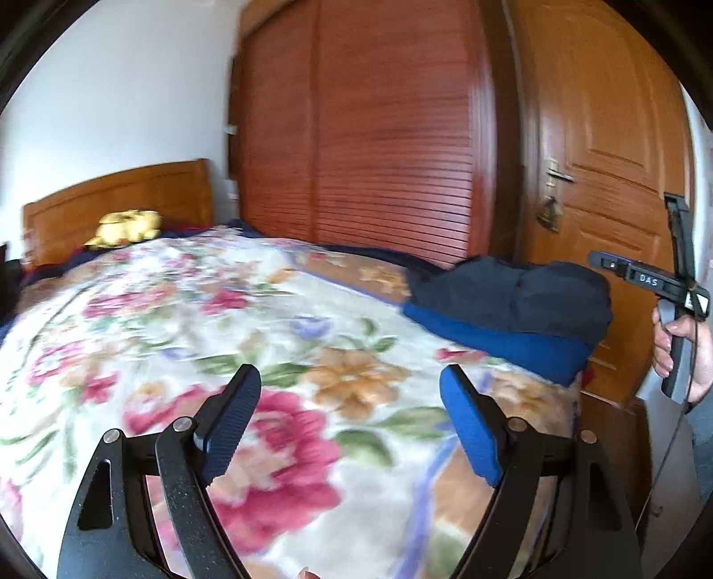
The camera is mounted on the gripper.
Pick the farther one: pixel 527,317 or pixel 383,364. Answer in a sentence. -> Checking pixel 527,317 against pixel 383,364, the farther from the camera turns out to be pixel 383,364.
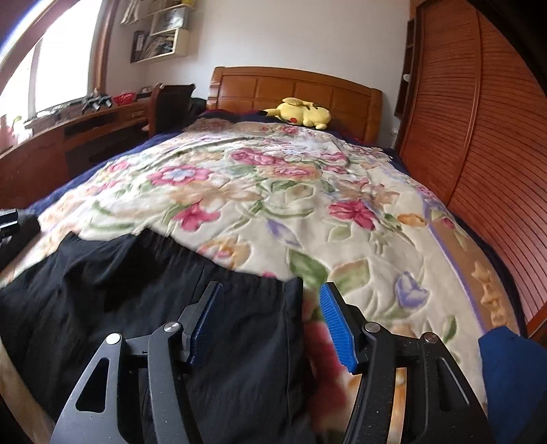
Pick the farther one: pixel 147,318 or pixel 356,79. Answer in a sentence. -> Checking pixel 147,318 against pixel 356,79, the farther from the camera turns out to be pixel 356,79.
